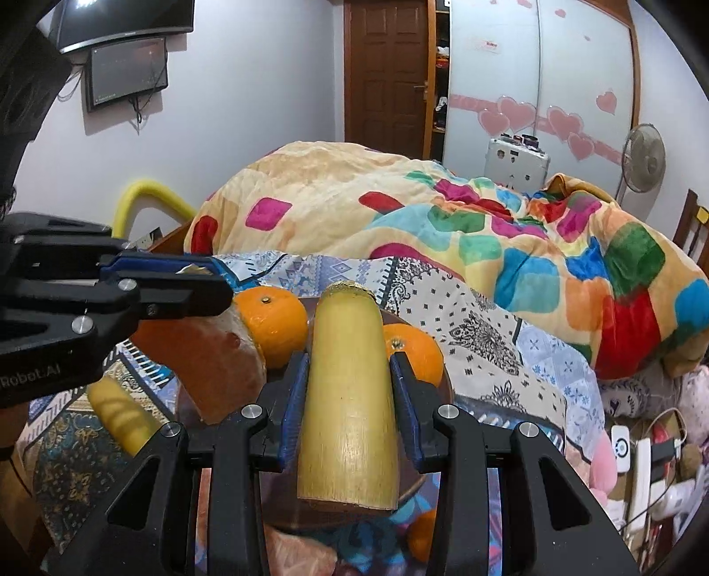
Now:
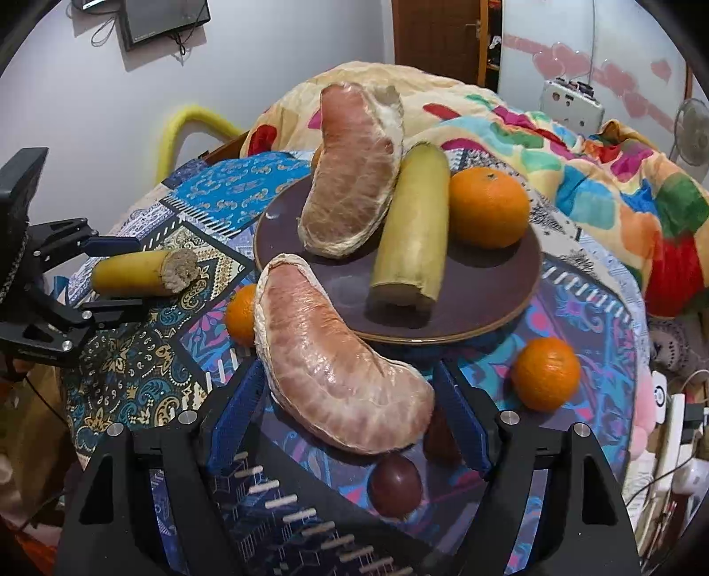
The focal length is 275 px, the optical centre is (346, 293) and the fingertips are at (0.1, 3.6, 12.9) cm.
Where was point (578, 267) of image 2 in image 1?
[501, 405]
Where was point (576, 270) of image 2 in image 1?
[499, 405]
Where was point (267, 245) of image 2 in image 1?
[187, 408]
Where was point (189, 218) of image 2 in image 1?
[125, 351]
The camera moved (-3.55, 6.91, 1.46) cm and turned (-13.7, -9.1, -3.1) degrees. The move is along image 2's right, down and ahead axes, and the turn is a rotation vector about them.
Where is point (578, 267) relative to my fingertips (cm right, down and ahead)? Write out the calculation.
In image 1: (501, 405)
Lens distortion: too large to triangulate
Depth ≈ 15.0 cm
Right of the camera ≈ 17.5 cm
Down from the camera ≈ -2.0 cm
From the fingertips = (right, down, depth) - fingertips = (17.5, -2.0, 15.0) - (0.1, 3.6, 12.9) = (17.4, -5.6, 2.1) cm
Between the fingers? no
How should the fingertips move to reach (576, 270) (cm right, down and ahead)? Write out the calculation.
In image 1: (499, 405)
Lens distortion: too large to triangulate
Depth ≈ 14.9 cm
Right of the camera ≈ 17.0 cm
Down from the camera ≈ -1.7 cm
From the fingertips = (right, down, depth) - fingertips = (17.0, -1.7, 14.9) - (0.1, 3.6, 12.9) = (16.9, -5.3, 2.0) cm
Between the fingers? no
